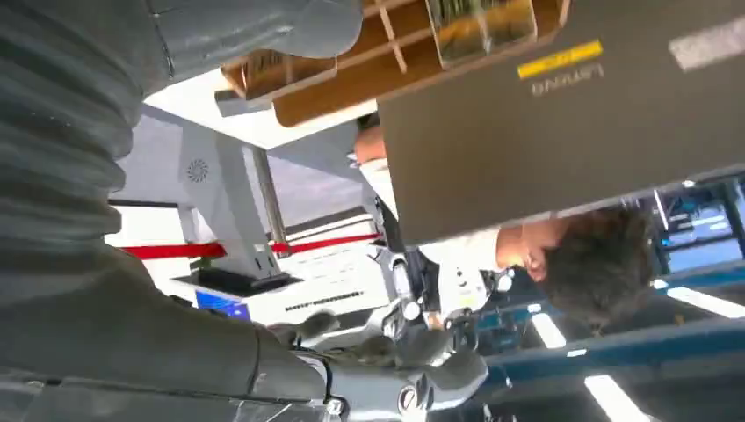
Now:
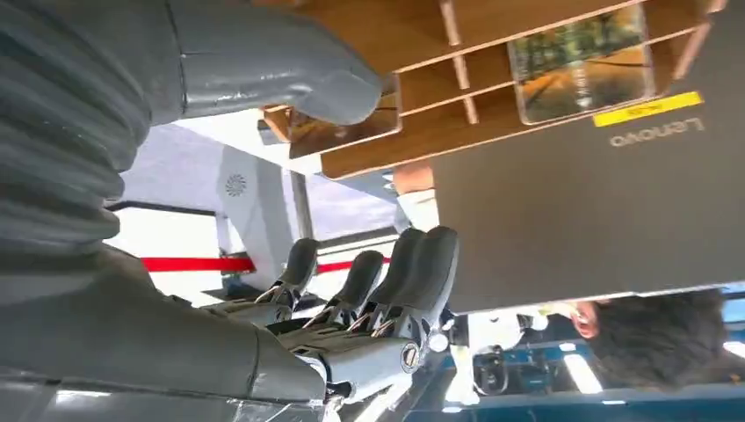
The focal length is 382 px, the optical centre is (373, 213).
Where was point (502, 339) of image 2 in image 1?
[472, 303]
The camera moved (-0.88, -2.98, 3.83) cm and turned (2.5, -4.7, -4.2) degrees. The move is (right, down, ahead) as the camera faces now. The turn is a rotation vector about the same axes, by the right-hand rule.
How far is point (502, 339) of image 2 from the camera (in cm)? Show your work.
In image 1: (472, 303)
Lens distortion: small
Corrected for the turn = (472, 303) rotated by (-2.5, 4.7, 4.2) degrees = (500, 332)
Disparity in y = 332 - 339 = -7 px, too small to triangulate
Depth ~ 193.1 cm
